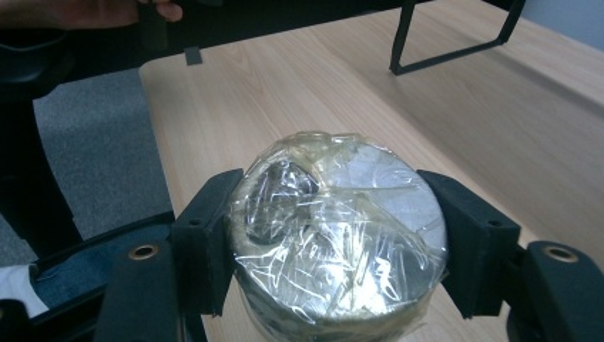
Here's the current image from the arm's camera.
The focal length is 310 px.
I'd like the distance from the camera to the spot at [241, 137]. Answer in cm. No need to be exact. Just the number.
35

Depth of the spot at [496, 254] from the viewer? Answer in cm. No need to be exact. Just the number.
7

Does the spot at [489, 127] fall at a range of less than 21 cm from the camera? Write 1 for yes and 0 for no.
0

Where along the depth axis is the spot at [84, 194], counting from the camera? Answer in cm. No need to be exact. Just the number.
110

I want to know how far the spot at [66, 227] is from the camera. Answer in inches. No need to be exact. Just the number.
18

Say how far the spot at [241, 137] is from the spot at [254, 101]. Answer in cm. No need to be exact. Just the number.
7

